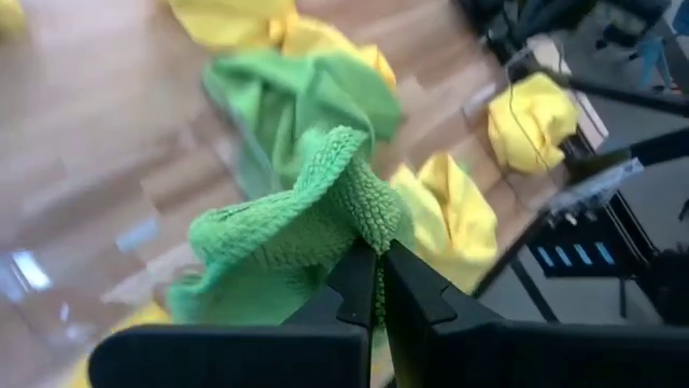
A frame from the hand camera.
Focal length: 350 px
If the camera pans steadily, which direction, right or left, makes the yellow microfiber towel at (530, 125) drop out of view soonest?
left
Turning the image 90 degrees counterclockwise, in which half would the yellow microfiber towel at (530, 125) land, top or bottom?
top
